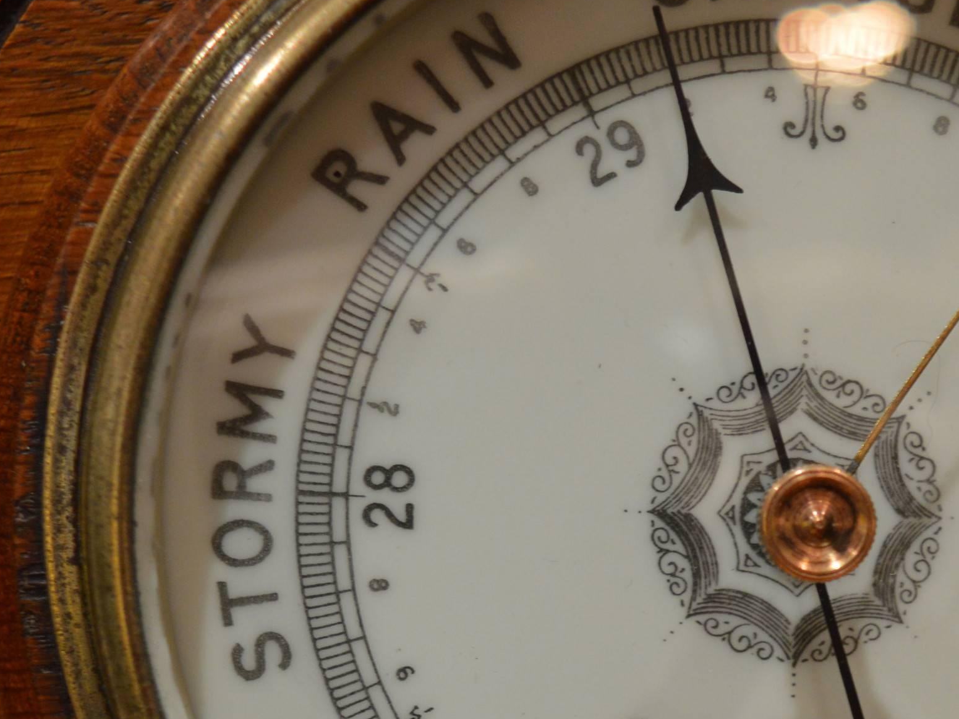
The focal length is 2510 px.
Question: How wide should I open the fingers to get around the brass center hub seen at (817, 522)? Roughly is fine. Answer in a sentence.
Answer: To grasp the brass center hub seen at (817, 522), the gripper must open about 18 millimeters.

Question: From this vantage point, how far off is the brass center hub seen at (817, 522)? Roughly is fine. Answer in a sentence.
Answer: The image puts the brass center hub seen at (817, 522) at a depth of 380 millimeters.

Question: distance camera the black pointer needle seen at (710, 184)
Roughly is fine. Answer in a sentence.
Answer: In camera coordinates, the black pointer needle seen at (710, 184) has a depth of 380 millimeters.

